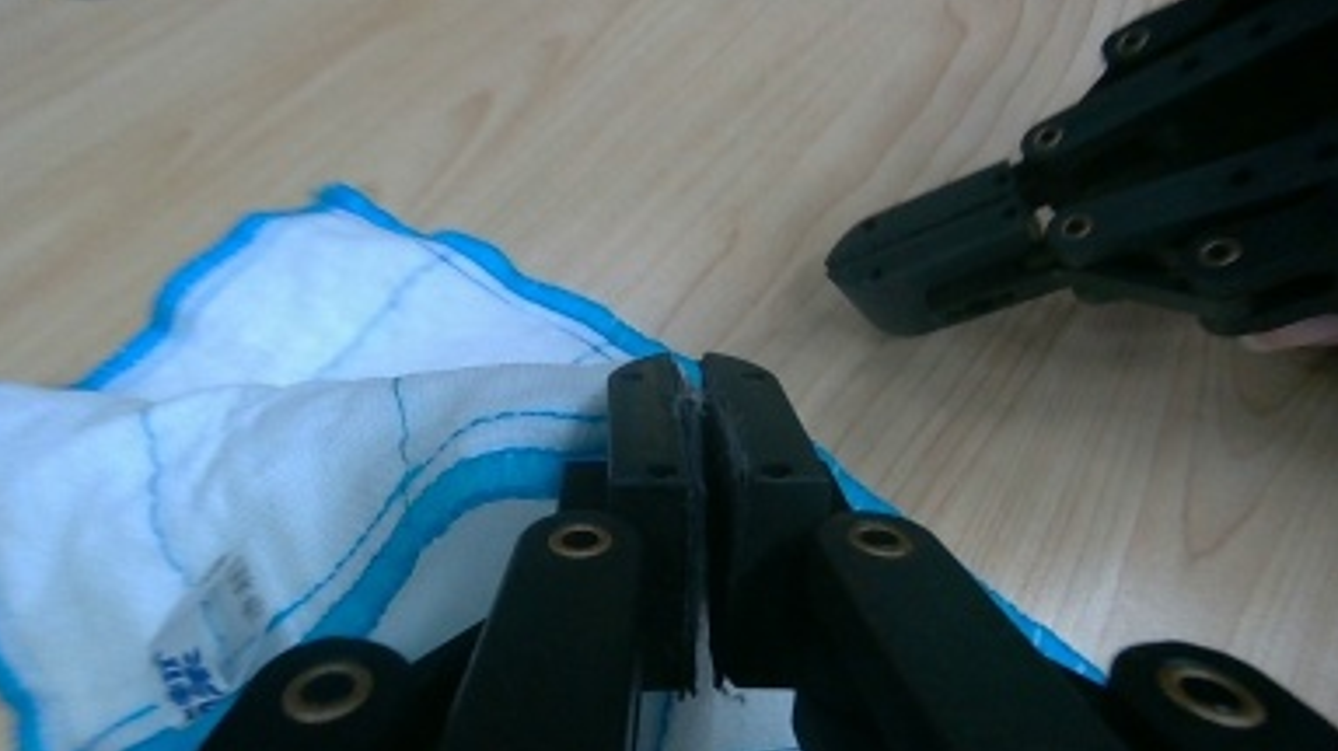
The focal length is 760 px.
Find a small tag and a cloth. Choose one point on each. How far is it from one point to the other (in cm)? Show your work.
Small tag: at (211, 637), depth ≈ 14.4 cm
Cloth: at (277, 487), depth ≈ 14.8 cm
Difference in the image plane ≈ 3.0 cm
Depth difference = 14.8 - 14.4 = 0.4 cm
Total distance = √(difference in the image plane² + depth difference²) = √(3.0² + 0.4²) = 3.0 cm
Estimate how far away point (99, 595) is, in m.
0.151
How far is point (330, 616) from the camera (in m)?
0.139
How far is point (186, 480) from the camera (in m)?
0.159
